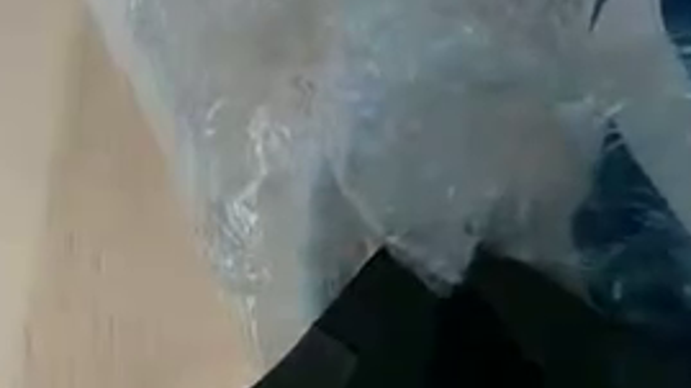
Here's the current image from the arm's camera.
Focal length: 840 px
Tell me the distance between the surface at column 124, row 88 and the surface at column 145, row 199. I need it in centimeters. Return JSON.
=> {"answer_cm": 2.1}
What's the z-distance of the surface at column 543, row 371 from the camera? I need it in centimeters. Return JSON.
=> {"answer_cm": 6.8}
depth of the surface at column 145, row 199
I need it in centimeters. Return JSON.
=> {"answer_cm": 14.7}
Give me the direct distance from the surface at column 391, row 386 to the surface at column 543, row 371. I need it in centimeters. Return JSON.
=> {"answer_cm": 1.2}
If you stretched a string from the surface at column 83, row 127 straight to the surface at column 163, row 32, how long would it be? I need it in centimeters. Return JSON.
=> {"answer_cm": 2.8}
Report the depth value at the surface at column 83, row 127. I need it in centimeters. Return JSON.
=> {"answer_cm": 14.5}
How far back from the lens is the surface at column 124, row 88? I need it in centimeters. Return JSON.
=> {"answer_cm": 13.8}
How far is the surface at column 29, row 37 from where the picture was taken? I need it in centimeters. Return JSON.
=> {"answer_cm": 14.1}
